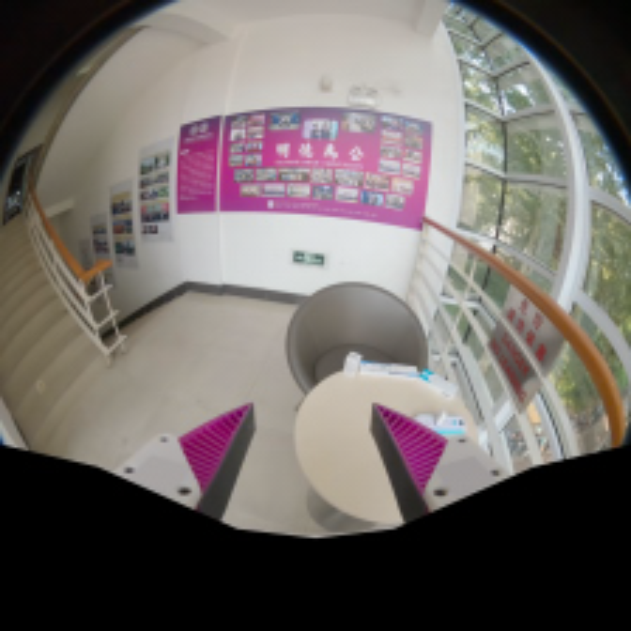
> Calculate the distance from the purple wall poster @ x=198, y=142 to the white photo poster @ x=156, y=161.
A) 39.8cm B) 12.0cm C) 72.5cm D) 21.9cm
C
